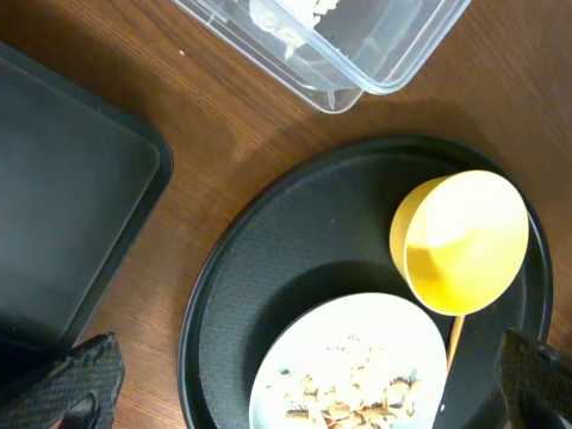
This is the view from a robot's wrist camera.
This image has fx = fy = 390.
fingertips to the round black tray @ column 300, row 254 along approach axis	8.0 inches
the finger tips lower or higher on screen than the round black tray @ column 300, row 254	lower
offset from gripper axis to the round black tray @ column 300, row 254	left by 0.4 inches, down by 3.8 inches
